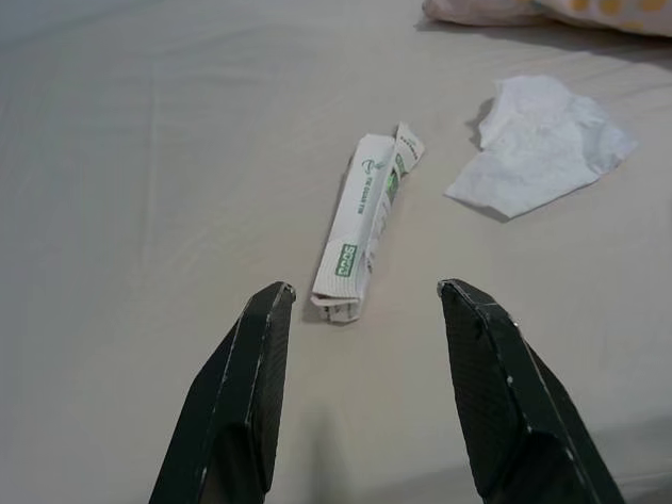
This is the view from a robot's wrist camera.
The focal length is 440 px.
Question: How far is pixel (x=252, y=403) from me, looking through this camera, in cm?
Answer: 6.9 cm

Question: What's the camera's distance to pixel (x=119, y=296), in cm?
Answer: 32.1 cm

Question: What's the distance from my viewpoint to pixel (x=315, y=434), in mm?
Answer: 232 mm

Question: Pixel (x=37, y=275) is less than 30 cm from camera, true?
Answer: nope

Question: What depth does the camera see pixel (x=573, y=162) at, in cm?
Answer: 28.8 cm

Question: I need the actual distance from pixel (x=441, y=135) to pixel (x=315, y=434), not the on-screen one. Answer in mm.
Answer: 239 mm

